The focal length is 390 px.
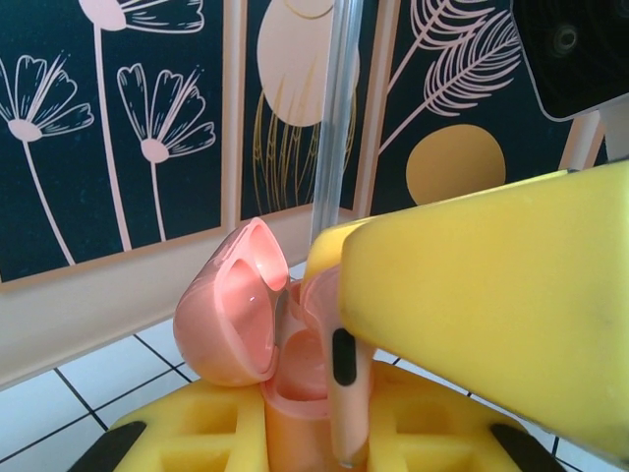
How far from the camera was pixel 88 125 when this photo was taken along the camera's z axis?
17.86 inches

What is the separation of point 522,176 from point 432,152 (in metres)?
0.155

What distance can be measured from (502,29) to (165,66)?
1.635ft

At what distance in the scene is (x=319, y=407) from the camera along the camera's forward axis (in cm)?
6.8

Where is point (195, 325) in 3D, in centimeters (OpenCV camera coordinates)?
(-2.0, 1.5, 6.5)

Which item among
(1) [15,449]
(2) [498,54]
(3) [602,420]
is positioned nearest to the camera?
(3) [602,420]

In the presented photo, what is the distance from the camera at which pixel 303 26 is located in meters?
0.671

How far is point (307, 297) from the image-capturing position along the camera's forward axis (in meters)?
0.067

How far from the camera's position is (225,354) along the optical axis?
0.214 ft

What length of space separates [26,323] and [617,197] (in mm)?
572

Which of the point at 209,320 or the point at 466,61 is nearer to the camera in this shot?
the point at 209,320

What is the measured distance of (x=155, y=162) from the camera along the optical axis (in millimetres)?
532

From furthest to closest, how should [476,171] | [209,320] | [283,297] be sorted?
[476,171]
[283,297]
[209,320]

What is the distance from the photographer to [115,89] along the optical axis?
46.4 centimetres

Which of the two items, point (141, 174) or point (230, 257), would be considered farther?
point (141, 174)

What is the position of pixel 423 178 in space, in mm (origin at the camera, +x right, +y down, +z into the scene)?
(205, -111, 722)

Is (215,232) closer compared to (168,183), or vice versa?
(168,183)

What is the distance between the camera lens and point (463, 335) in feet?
0.156

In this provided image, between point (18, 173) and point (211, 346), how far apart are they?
1.529 ft

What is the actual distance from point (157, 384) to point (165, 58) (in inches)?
16.16

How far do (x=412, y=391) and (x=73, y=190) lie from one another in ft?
1.641

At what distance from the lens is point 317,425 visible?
6.7 centimetres

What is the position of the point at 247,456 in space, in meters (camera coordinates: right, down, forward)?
(-0.009, 0.031, 0.055)
